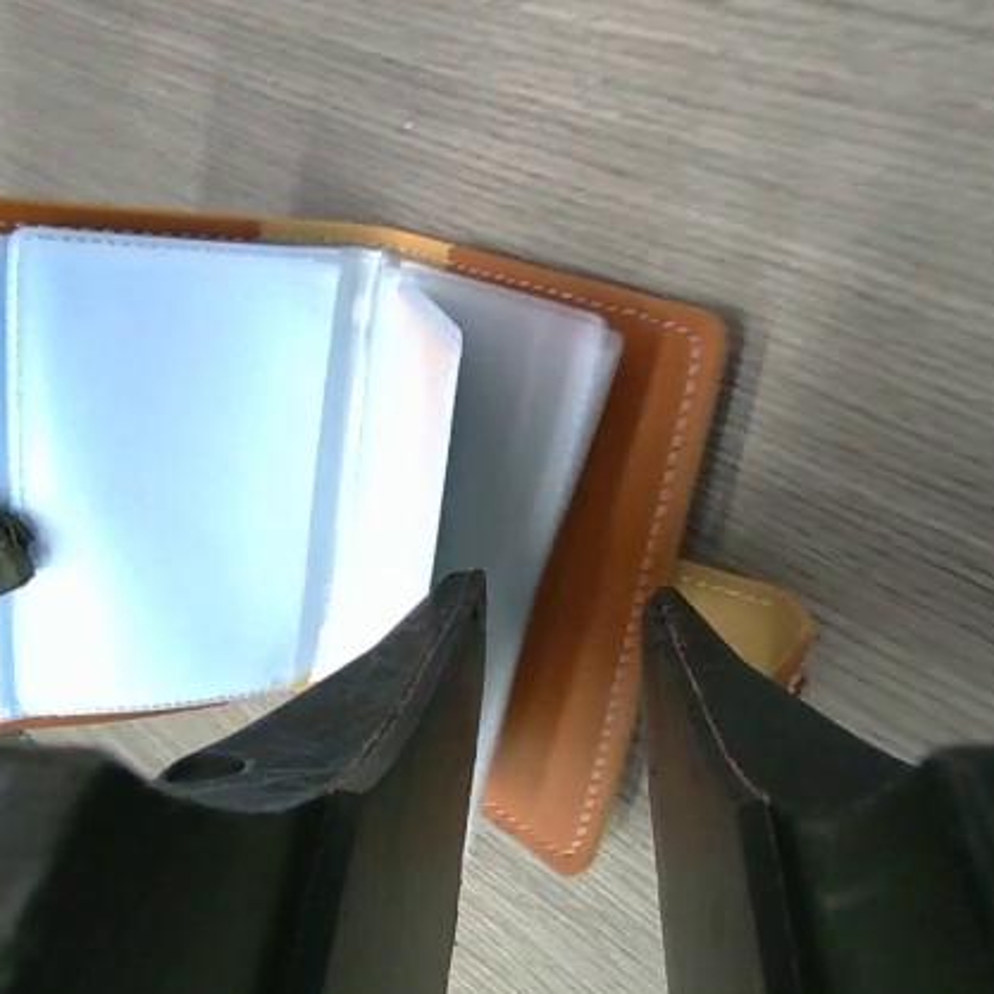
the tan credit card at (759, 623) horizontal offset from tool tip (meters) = 0.03 to the right
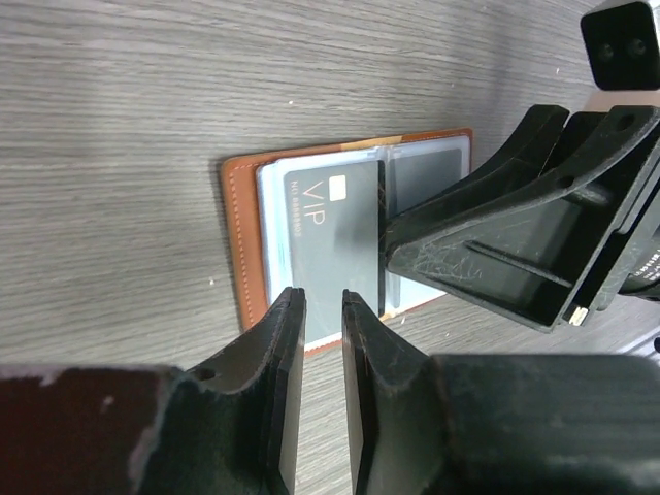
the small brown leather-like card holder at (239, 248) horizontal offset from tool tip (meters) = 0.04 to the left
